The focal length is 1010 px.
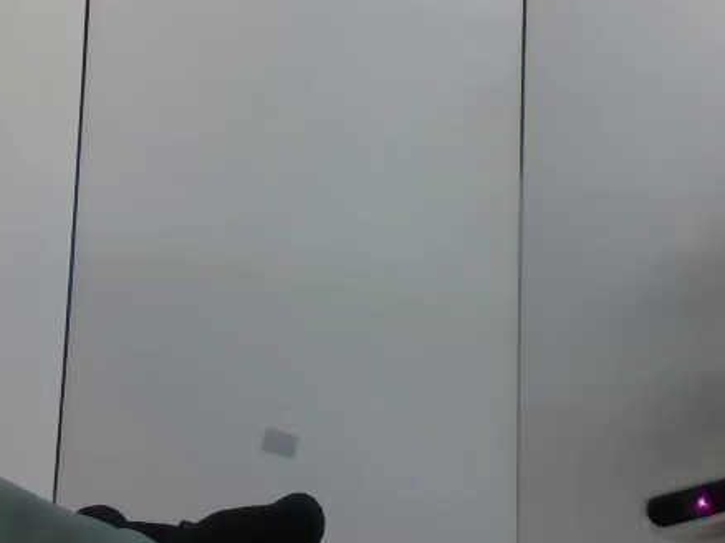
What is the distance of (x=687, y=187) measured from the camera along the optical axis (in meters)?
1.50

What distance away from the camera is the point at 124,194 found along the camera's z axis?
0.91 m

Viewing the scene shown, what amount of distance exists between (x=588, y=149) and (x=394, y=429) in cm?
76.8

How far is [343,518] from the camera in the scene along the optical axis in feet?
2.91

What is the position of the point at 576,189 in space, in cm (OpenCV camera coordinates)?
(31.4, -12.0, 151.6)

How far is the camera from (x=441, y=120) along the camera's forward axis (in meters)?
0.93

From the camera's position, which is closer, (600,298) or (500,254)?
(500,254)

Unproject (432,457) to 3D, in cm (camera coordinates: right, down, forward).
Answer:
(6.2, 16.5, 89.5)

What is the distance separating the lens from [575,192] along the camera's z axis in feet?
4.97

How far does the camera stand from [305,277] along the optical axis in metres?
0.91

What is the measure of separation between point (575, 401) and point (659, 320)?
165 millimetres

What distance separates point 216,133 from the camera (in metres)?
0.92

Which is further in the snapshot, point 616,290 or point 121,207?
point 616,290

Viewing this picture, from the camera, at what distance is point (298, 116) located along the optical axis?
92.6cm

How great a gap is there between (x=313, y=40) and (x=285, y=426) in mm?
354

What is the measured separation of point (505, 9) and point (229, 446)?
1.540ft

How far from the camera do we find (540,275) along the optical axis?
4.908 ft

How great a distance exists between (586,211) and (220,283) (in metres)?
0.76

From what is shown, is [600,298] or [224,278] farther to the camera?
[600,298]

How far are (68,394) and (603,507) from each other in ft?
2.75

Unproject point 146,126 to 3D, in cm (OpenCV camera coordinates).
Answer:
(-19.9, -13.4, 92.2)
